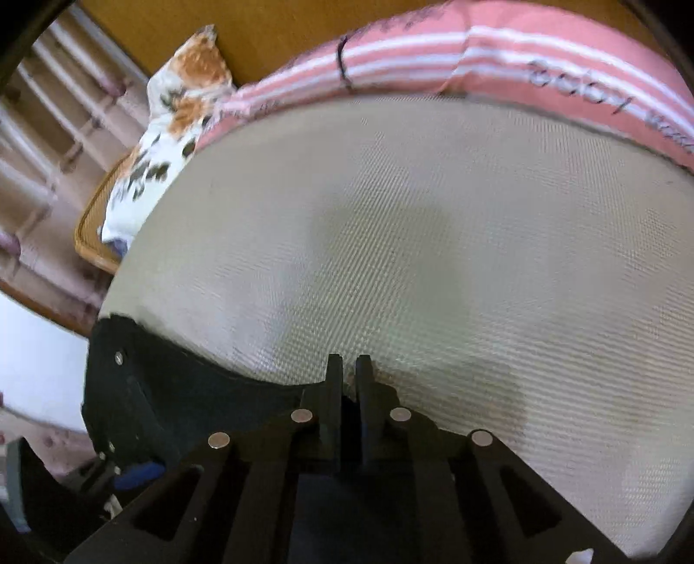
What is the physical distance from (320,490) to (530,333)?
125 mm

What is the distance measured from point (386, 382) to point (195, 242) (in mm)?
257

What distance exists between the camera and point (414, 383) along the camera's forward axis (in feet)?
0.40

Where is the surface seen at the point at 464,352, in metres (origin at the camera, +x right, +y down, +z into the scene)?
(0.057, 0.028, 0.117)

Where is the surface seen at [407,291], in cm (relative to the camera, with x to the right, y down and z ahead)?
(3.3, -0.1, 14.1)

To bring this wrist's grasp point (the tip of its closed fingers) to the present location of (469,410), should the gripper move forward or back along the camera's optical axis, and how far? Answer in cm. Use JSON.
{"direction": "back", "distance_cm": 2.5}

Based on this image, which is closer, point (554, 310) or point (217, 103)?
point (554, 310)

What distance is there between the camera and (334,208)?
190 mm

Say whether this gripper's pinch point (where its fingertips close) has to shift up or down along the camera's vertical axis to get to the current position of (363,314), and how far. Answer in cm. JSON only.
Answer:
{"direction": "up", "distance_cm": 2.5}

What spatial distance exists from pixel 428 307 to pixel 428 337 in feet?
0.05

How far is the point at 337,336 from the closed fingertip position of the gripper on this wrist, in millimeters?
23

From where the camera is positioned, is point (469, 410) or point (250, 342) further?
point (250, 342)

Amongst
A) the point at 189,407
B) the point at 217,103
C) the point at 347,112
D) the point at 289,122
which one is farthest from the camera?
the point at 217,103

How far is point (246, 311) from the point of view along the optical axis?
0.18m

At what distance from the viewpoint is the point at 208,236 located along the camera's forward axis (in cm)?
25.6

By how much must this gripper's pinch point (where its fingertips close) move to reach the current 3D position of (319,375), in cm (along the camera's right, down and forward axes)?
(-1.5, 0.8, 1.2)

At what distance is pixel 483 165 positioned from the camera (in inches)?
6.05

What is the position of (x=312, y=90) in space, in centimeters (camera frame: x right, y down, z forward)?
(-4.2, -25.8, 26.5)

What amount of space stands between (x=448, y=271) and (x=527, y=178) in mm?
92

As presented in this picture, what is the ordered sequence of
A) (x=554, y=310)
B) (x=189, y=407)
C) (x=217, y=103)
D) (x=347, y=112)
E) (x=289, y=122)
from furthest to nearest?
(x=217, y=103) > (x=289, y=122) > (x=347, y=112) > (x=189, y=407) > (x=554, y=310)

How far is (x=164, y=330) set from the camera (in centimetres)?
22.7

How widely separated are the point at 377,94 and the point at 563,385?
316mm

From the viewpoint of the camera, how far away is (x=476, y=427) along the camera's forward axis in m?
0.10

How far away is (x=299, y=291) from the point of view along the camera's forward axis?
0.17 m

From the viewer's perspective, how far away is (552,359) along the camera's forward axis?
0.10 meters

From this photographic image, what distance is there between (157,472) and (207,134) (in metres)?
0.56

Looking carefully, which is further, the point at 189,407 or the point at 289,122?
the point at 289,122
